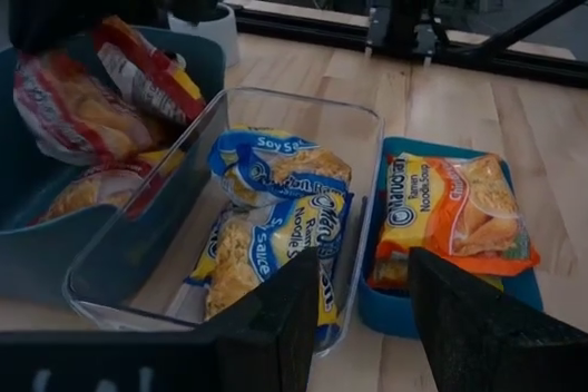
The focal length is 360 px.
end effector to the orange-and-yellow packet at [451, 205] axial ... 17.6 cm.
TCP to the yellow-and-blue Maruchan packet at [265, 234] along tool axis ... 12.4 cm.
the large teal bin at [26, 254] from gripper fingertips ... 21.6 cm.
lateral correction for the yellow-and-blue Maruchan packet at [265, 234] ... Left.
the orange-and-yellow packet at [451, 205] left/right of gripper ... Right.
